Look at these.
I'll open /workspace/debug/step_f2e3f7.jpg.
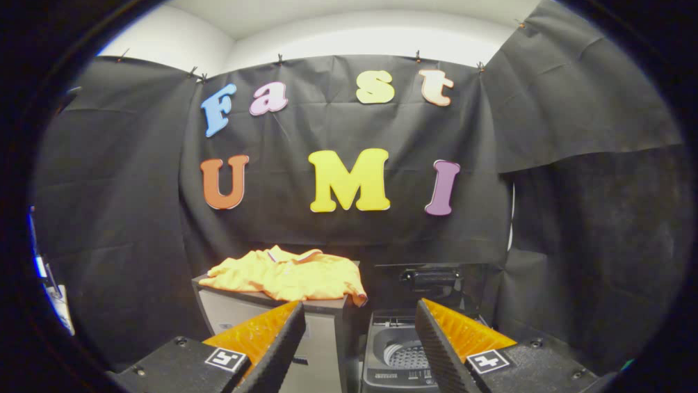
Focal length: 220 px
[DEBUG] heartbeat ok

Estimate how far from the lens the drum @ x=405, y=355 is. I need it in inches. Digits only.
17.6
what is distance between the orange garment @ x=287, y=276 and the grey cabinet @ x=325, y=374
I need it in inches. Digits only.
12.5
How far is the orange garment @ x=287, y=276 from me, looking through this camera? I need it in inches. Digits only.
19.2
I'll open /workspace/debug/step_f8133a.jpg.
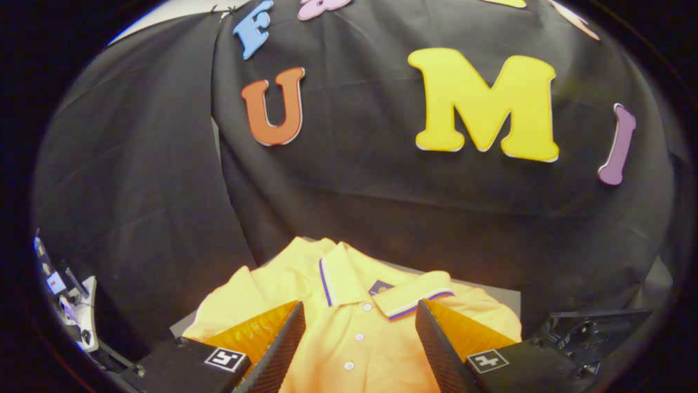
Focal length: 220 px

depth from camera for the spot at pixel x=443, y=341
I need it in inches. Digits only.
3.1
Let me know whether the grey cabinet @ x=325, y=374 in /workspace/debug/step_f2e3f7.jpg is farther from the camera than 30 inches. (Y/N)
N.
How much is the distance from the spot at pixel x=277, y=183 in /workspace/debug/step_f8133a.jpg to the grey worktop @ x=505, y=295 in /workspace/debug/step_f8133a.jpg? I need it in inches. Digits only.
32.4
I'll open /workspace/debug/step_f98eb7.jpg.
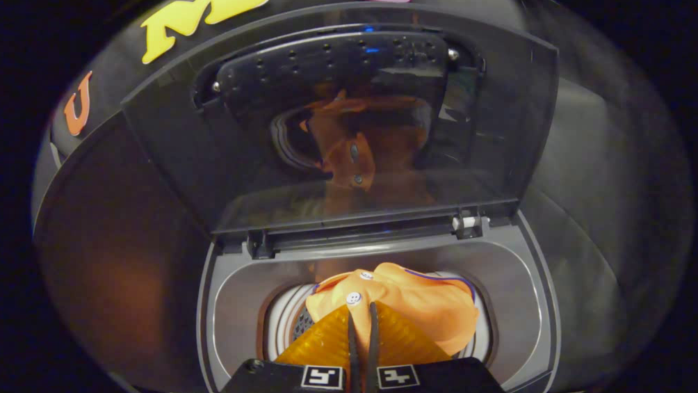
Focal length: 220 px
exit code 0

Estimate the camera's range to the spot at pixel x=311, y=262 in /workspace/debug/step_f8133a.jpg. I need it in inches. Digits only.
12.1
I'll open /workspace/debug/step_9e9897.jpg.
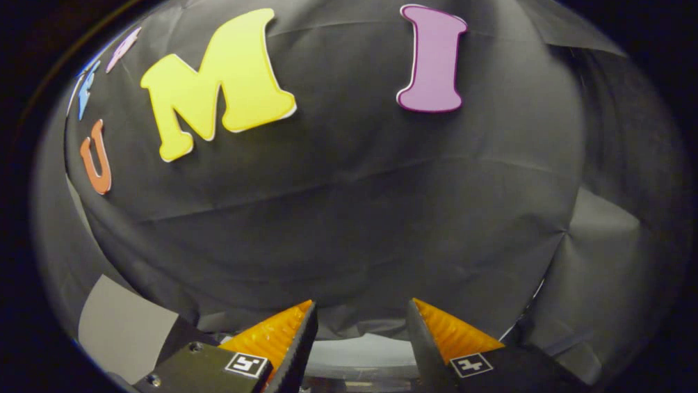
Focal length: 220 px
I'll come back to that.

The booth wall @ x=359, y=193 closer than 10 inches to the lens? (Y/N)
N.
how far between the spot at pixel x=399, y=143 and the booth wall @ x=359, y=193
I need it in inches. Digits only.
5.6
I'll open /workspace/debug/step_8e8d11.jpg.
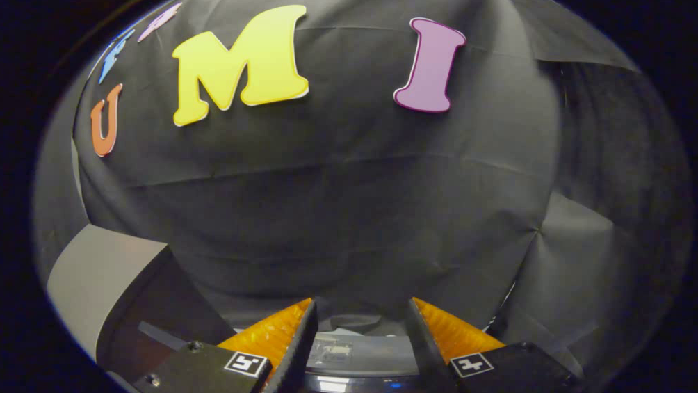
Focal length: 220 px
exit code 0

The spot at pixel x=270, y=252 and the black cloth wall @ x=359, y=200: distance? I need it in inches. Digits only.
13.6
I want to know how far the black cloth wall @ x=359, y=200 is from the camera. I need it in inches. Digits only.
21.8
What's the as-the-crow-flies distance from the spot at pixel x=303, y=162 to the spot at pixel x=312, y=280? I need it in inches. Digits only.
19.2
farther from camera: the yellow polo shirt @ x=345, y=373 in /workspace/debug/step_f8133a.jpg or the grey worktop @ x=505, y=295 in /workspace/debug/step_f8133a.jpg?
grey worktop
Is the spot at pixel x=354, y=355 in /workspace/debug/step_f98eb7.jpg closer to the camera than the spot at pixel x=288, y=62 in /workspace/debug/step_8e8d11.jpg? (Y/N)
Y.
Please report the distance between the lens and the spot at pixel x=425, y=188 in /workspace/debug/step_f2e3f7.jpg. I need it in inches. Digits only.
38.5
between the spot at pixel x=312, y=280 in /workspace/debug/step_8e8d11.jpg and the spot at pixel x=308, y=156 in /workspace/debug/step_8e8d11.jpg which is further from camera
spot at pixel x=312, y=280 in /workspace/debug/step_8e8d11.jpg
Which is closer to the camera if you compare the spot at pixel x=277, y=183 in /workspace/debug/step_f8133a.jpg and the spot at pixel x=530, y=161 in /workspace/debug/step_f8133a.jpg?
spot at pixel x=530, y=161 in /workspace/debug/step_f8133a.jpg
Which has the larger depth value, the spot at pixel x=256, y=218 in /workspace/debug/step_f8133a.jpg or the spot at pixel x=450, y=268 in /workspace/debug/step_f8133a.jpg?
spot at pixel x=256, y=218 in /workspace/debug/step_f8133a.jpg
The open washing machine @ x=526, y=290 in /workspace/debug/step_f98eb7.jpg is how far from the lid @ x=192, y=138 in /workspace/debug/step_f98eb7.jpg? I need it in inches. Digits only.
13.4
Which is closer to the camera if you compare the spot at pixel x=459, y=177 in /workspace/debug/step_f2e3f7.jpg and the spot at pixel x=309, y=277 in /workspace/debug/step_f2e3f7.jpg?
spot at pixel x=309, y=277 in /workspace/debug/step_f2e3f7.jpg
